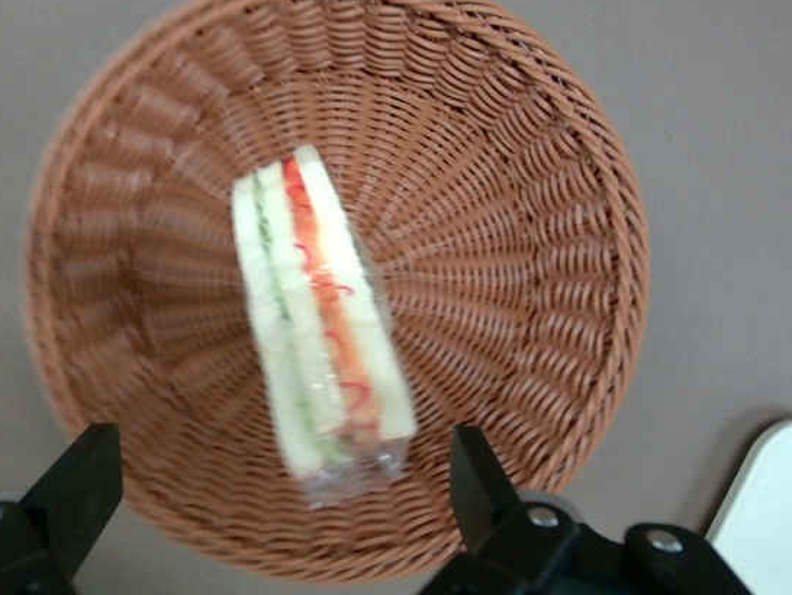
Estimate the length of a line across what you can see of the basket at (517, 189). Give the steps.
Actual size: about 29.1 cm
Opposite edges: (68, 434), (600, 108)
Size in the image = sqrt((600 - 68)^2 + (434 - 108)^2) = 624 px
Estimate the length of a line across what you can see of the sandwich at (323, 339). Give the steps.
Actual size: about 14.9 cm
Opposite edges: (276, 163), (364, 491)
Size in the image = sqrt((364 - 276)^2 + (491 - 163)^2) = 340 px
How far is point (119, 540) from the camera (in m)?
0.328
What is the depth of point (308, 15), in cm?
26.3
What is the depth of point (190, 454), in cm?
29.6
